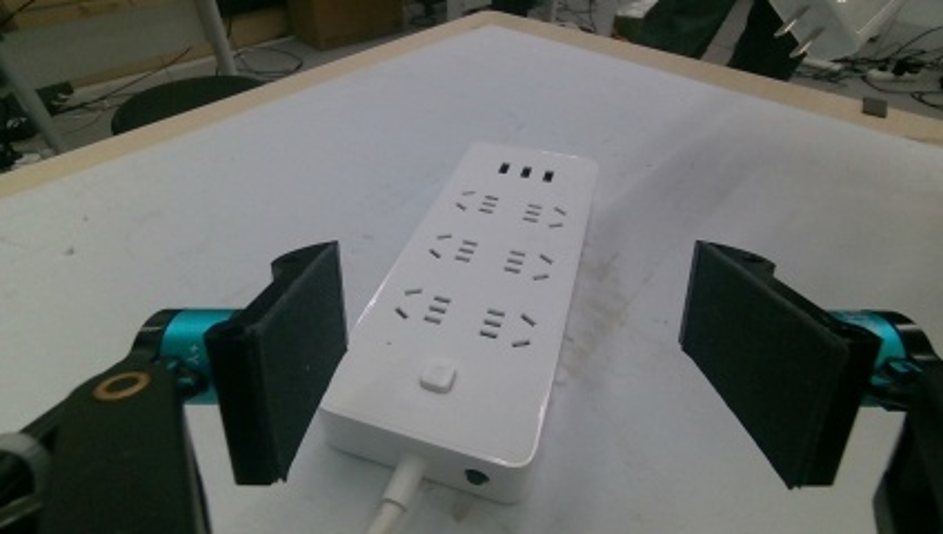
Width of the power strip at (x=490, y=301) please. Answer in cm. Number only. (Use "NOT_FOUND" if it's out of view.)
8.5
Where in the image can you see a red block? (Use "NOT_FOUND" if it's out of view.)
NOT_FOUND
